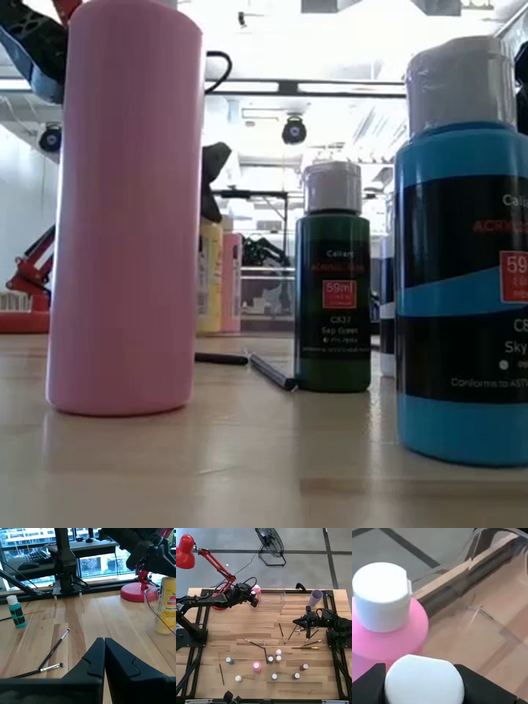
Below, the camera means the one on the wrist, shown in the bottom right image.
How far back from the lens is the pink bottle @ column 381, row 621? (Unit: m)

0.115 metres.

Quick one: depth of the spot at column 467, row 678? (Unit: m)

0.091 metres.

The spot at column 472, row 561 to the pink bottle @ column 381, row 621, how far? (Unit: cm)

29.7 centimetres

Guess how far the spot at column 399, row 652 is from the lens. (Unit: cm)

Roughly 12.5 centimetres from the viewpoint.

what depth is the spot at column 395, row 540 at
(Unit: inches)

It's roughly 73.1 inches from the lens.

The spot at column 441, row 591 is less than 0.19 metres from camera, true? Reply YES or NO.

NO

